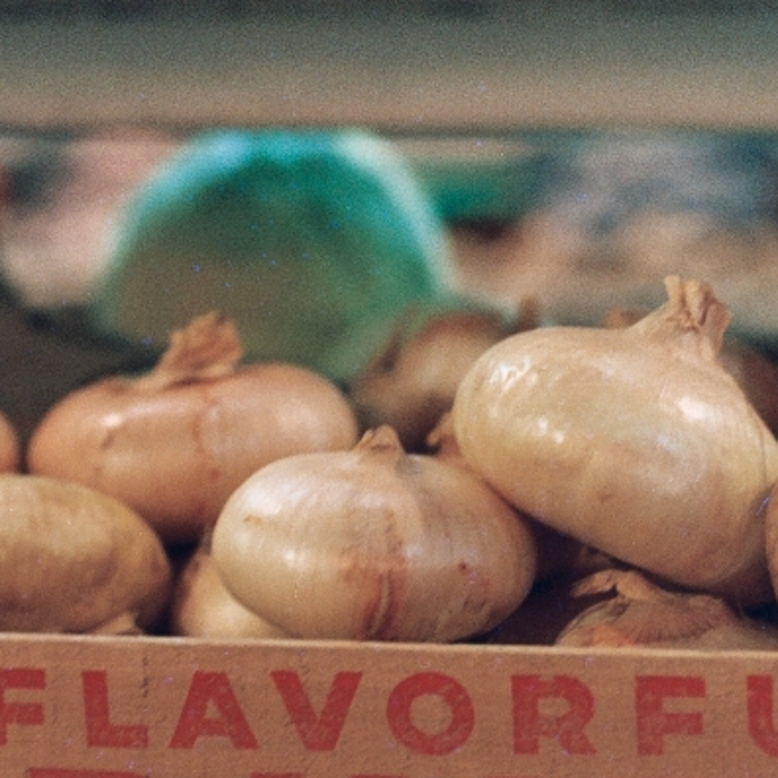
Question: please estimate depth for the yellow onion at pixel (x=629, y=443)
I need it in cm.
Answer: 57.1

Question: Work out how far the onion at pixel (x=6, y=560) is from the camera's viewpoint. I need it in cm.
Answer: 61.4

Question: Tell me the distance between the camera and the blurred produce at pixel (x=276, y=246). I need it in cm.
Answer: 84.8

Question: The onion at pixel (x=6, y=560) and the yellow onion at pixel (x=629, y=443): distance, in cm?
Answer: 17.5

